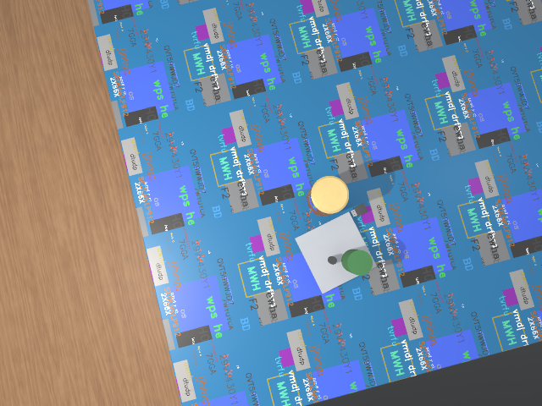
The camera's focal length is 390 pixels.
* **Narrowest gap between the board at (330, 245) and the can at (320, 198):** 1.1 cm
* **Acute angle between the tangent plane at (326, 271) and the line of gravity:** 90 degrees
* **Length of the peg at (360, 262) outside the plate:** 6.7 cm
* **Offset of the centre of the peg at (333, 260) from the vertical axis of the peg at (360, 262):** 4.6 cm
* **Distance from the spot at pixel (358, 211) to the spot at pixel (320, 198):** 13.9 cm
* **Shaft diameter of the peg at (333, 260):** 1.7 cm
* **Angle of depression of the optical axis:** 85 degrees
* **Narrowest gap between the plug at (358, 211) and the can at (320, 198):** 2.8 cm
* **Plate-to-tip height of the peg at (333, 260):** 2.0 cm
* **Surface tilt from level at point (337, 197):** 0 degrees
